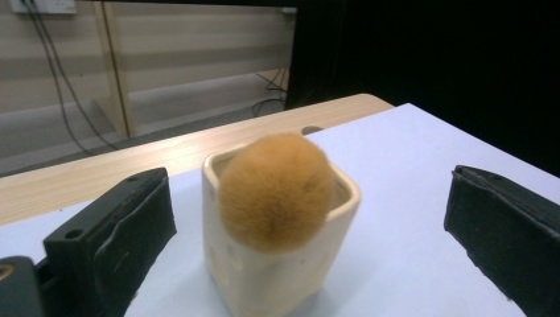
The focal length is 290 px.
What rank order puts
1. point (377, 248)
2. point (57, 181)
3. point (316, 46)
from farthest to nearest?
point (316, 46), point (57, 181), point (377, 248)

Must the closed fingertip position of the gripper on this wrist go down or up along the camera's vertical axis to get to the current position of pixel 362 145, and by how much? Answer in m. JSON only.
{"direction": "up", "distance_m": 0.026}

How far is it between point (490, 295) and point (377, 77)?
3.710 feet

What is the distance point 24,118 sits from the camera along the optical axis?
1086 mm

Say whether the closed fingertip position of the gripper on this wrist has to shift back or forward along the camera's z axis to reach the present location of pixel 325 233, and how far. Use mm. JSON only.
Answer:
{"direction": "forward", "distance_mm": 49}

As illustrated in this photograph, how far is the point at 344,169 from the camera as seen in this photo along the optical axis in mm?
377

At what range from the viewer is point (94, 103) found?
4.135 feet

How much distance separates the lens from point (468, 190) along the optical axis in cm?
7.8

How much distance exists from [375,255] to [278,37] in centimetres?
161.9

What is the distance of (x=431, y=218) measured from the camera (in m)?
0.328

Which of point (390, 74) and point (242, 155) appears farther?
point (390, 74)

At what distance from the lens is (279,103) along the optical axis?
6.516ft

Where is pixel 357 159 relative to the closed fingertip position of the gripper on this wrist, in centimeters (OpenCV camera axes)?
(9.8, -0.6, 28.9)

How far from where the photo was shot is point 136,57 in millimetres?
1224

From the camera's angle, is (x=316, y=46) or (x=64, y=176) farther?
(x=316, y=46)

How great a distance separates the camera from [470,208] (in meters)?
0.078

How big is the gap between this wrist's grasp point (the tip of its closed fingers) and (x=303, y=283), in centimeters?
10.8

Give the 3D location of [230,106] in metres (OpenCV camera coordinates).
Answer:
(-0.317, -0.331, 1.818)

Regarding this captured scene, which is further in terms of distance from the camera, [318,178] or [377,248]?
[377,248]

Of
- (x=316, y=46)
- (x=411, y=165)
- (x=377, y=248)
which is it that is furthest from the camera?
(x=316, y=46)

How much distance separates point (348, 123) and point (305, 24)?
91.6cm

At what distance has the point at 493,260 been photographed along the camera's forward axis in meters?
0.072

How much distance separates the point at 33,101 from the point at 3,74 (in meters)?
0.118

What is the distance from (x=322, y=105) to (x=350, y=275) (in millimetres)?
384

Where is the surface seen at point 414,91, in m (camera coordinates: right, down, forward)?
(0.521, -0.260, 1.112)

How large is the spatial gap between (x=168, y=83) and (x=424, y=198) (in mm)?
1327

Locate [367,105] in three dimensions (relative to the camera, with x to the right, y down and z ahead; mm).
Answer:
(183, -112, 601)
